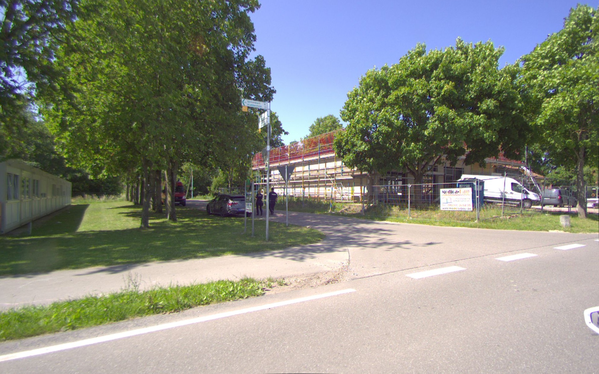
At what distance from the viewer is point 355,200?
82.6 ft

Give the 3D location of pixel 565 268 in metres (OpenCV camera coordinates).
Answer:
(5.19, 1.50, 6.06)

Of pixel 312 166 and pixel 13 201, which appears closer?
pixel 13 201

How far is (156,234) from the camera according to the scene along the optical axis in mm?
11069

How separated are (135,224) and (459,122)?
16.3 metres

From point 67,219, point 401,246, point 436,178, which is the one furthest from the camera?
point 436,178

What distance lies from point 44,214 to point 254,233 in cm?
1913

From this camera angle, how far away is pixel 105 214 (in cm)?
2073

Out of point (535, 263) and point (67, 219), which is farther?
point (67, 219)

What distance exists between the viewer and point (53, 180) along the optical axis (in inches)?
1026

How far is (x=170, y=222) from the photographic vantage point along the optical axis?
14681 mm

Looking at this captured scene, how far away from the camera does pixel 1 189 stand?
11.8 metres

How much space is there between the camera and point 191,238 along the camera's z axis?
9636mm

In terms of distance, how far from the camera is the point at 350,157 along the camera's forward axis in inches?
801

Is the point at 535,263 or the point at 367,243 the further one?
the point at 367,243

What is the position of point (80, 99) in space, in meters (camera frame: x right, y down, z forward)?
(-10.97, -4.28, 15.25)

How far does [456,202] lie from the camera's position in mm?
14380

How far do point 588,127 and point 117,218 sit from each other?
25.8 metres

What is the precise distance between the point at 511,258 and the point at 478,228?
5.71 meters

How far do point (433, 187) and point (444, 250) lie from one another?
25.2 m

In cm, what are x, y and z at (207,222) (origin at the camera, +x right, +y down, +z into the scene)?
(-457, 156, 1493)

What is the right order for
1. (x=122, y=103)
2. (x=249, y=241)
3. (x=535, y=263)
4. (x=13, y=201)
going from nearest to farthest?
(x=535, y=263)
(x=249, y=241)
(x=122, y=103)
(x=13, y=201)

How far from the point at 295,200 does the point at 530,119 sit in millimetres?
18466
